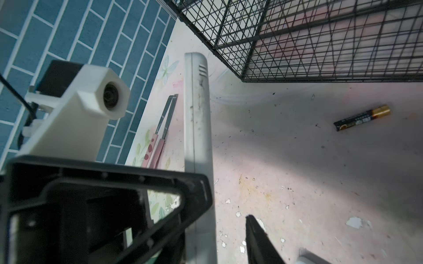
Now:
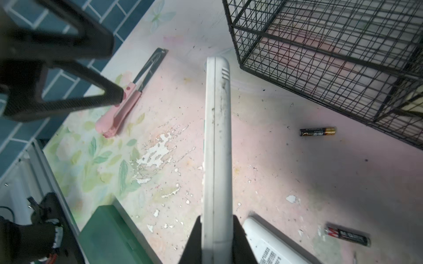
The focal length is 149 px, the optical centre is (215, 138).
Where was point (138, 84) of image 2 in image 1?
[160, 133]
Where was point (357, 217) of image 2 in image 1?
out of view
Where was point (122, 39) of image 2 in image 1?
[146, 100]
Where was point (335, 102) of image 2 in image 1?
[373, 71]
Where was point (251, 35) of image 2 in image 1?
[242, 45]
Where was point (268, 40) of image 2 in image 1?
[263, 41]
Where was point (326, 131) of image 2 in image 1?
[375, 113]
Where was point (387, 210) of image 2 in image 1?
out of view
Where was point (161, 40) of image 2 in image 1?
[171, 88]
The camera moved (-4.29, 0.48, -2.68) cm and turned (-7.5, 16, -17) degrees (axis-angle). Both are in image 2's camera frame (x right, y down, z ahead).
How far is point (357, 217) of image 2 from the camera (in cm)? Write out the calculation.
Same point in image 1: out of view, so can't triangulate
Depth ≈ 18.4 cm
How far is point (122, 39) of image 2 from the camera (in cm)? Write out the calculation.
Same point in image 1: (146, 100)
Lens distortion: small, but non-square pixels can throw off triangulation
Depth ≈ 48.2 cm
